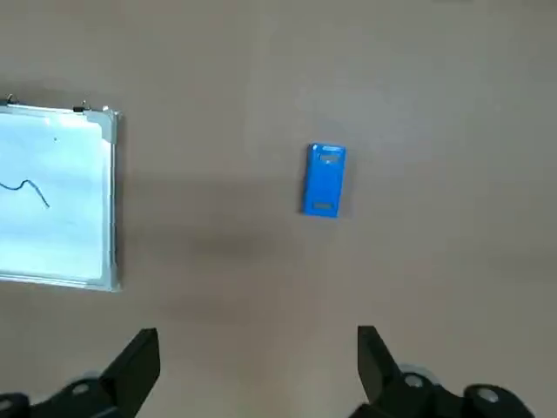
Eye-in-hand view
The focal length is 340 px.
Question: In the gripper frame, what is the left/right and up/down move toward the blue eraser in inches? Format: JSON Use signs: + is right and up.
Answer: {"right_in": 3.0, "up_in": 3.6}

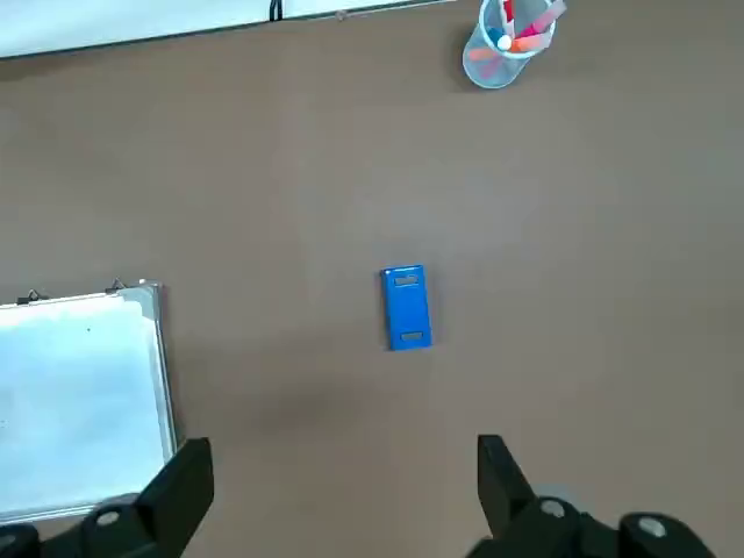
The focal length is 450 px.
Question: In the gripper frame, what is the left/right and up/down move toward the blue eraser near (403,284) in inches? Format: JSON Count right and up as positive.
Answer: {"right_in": 1.8, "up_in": 0.0}

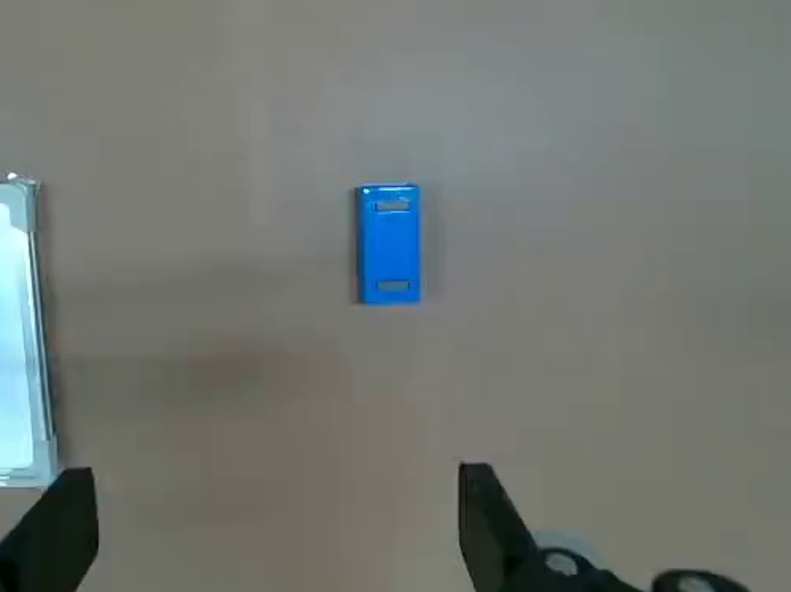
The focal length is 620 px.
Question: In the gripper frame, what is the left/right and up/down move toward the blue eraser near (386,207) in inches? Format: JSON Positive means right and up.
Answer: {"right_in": 2.7, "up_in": 2.0}

